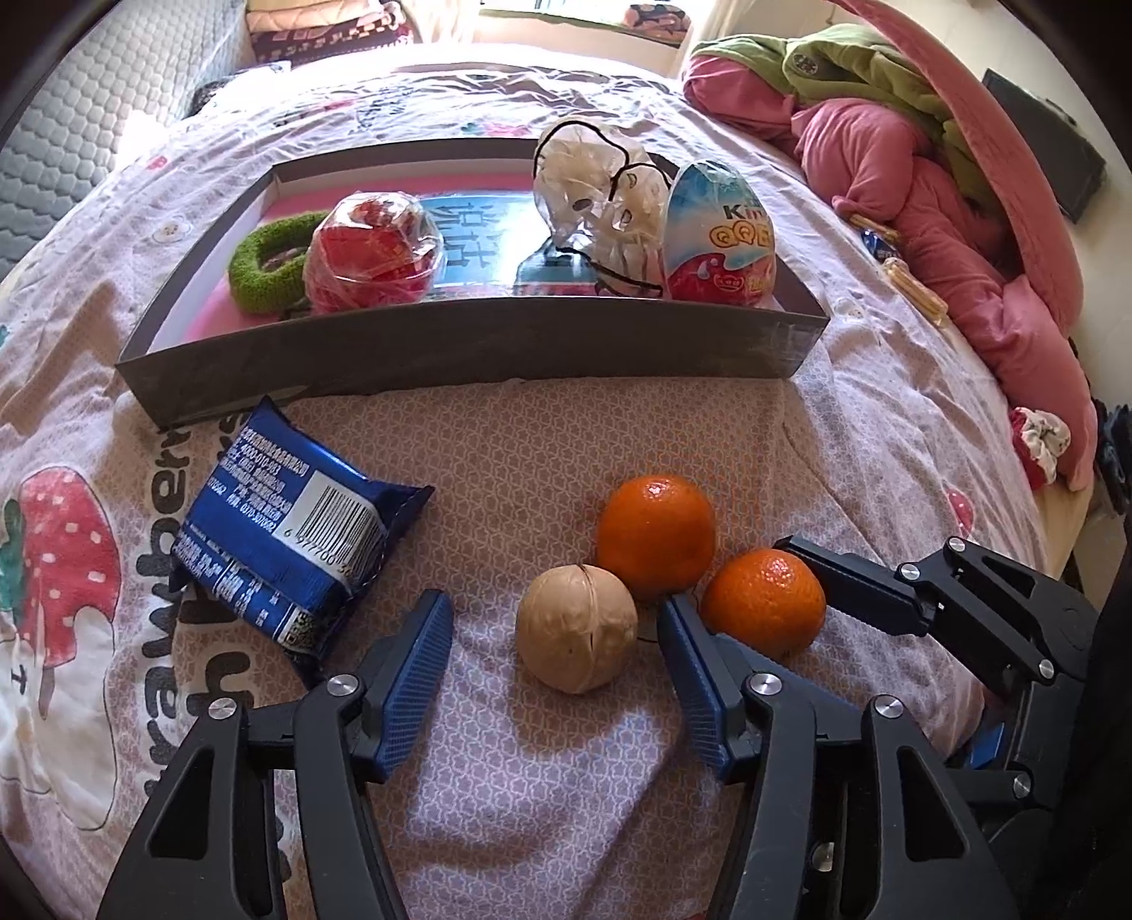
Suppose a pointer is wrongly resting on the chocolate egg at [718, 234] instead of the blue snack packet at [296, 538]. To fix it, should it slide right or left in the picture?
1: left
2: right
1
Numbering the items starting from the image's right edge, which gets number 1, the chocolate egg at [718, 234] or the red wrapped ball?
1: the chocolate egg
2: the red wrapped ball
1
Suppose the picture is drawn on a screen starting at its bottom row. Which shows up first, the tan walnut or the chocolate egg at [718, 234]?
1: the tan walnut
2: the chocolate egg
1
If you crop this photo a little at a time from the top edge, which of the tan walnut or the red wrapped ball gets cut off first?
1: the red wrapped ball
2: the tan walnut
1
